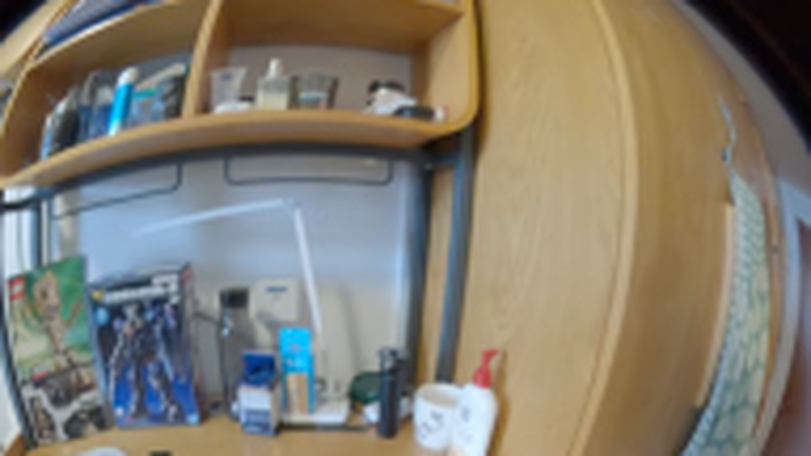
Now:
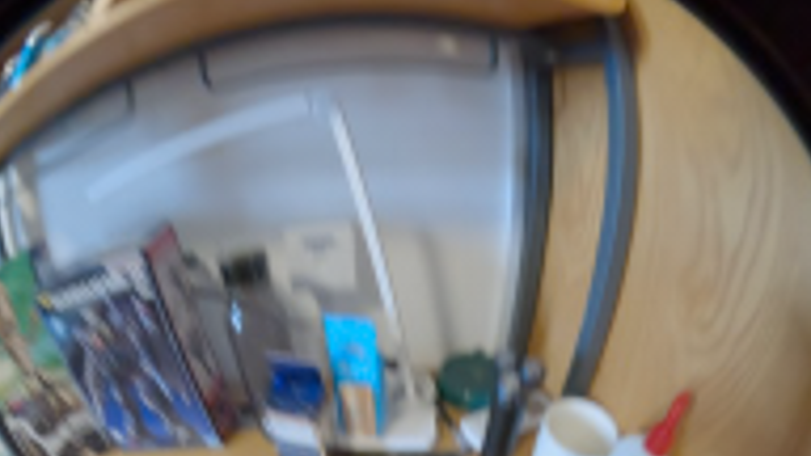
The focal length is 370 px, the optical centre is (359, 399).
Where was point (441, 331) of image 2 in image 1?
[352, 356]
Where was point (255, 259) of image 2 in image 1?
[241, 292]
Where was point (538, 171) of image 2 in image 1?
[419, 245]
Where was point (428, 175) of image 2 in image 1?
[348, 250]
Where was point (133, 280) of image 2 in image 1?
[168, 291]
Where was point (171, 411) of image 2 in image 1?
[169, 391]
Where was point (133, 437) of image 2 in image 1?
[132, 412]
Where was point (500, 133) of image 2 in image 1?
[397, 221]
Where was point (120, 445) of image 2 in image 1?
[118, 421]
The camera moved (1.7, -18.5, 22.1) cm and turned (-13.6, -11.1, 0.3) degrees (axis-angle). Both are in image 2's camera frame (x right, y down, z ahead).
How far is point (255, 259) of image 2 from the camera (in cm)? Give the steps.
Match in image 1: (241, 292)
Lens distortion: too large to triangulate
Depth ≈ 35.4 cm
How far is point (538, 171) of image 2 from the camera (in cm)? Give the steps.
Match in image 1: (419, 245)
Lens distortion: too large to triangulate
Depth ≈ 37.6 cm
